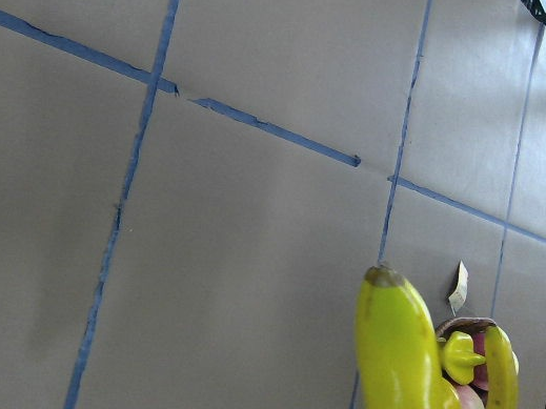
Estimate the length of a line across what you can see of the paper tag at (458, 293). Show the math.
Physical span ≈ 7.3 cm
Edges: (453, 311), (466, 269)
Apparent span = sqrt((466 - 453)^2 + (311 - 269)^2) = 44 px
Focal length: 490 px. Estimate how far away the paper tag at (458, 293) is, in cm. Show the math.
Distance from the camera = focal length * physical span / apparent span = 490 * 7.3 / 44 = 81.3 cm
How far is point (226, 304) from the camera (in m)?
0.478
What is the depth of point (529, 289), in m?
1.004
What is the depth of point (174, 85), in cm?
42.6
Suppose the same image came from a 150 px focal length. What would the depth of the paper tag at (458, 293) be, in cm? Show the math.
Distance from the camera = focal length * physical span / apparent span = 150 * 7.3 / 44 = 24.9 cm
